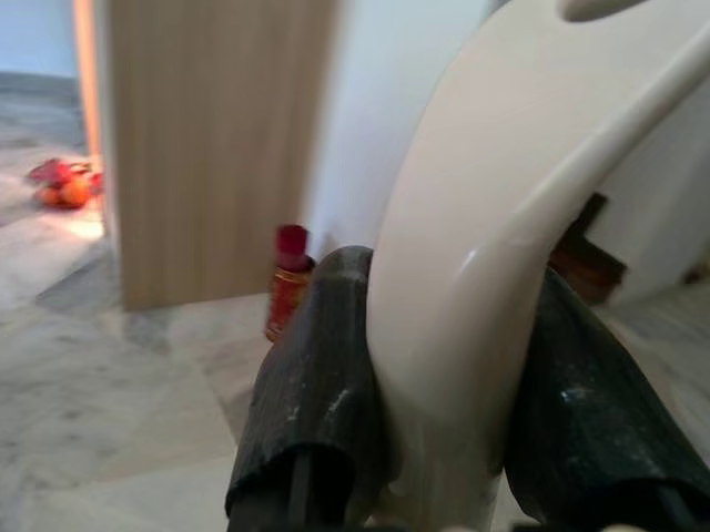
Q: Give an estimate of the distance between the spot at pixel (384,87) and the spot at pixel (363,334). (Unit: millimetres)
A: 837
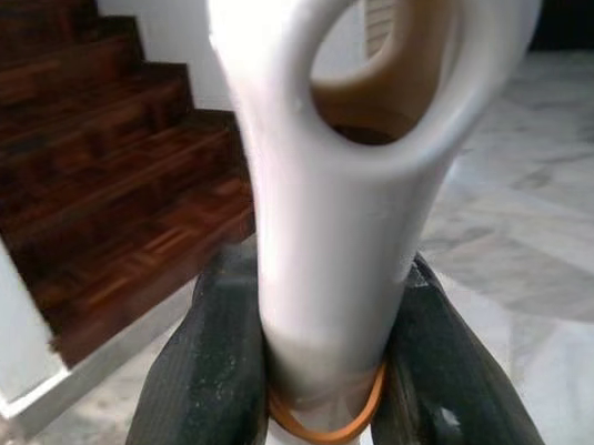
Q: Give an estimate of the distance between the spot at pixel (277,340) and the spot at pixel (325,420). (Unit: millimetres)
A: 18
